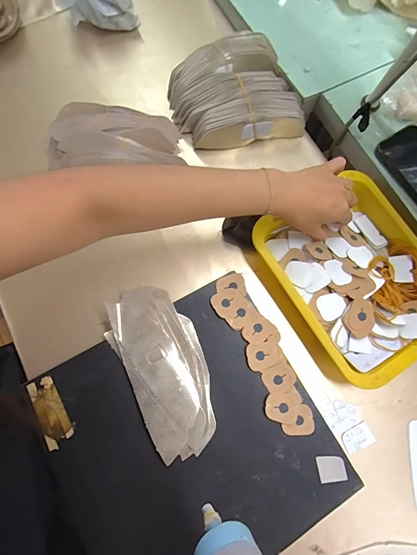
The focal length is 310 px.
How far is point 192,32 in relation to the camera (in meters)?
0.552

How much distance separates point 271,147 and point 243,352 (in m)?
0.329

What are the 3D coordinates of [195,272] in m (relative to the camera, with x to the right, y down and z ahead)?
(-0.019, -0.007, 0.444)

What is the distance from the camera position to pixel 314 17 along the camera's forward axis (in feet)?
1.766

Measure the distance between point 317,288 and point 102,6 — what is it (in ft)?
1.843

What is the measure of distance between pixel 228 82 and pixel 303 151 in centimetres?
15.7

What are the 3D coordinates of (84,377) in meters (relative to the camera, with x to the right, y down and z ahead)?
(-0.153, 0.124, 0.379)

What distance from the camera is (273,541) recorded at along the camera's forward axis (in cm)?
34.0

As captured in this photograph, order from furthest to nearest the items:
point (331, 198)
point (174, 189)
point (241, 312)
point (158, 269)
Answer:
point (158, 269), point (241, 312), point (331, 198), point (174, 189)

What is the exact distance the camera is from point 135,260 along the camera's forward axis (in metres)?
0.438

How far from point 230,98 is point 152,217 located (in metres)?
0.258

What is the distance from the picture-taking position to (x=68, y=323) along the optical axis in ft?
1.327

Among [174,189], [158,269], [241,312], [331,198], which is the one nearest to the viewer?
[174,189]

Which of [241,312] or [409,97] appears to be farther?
[409,97]

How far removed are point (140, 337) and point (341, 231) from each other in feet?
1.042

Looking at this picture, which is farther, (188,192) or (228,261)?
(228,261)

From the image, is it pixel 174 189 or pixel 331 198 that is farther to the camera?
pixel 331 198

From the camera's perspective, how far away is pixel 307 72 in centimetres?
49.3

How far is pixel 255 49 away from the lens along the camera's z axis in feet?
1.529

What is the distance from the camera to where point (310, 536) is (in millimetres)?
363

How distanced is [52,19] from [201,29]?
0.262m

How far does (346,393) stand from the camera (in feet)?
1.321

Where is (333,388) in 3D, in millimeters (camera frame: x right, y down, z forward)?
(165, 146, 404)
